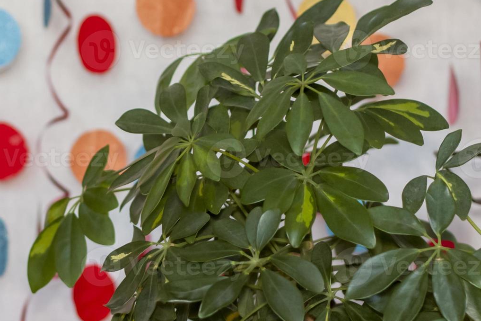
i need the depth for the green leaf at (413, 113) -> 64.2 centimetres
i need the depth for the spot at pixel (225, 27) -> 94.9 centimetres
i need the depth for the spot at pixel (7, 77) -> 94.1 centimetres
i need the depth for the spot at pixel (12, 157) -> 93.5 centimetres
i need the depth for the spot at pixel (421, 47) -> 94.4 centimetres
